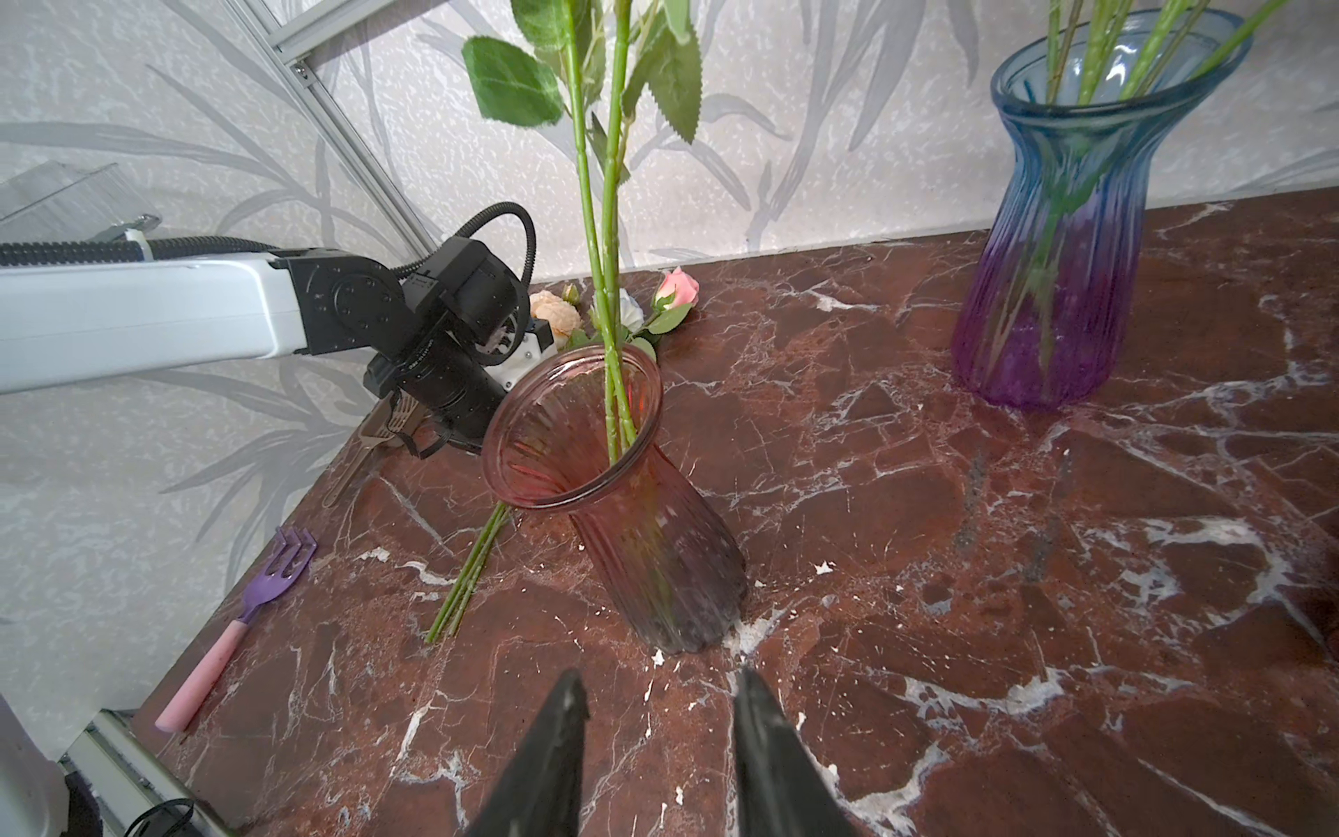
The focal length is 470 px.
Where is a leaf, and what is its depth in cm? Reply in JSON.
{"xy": [518, 97], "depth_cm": 19.3}
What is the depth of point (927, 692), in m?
0.296
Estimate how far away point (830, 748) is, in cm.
29.6
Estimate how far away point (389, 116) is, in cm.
70.9
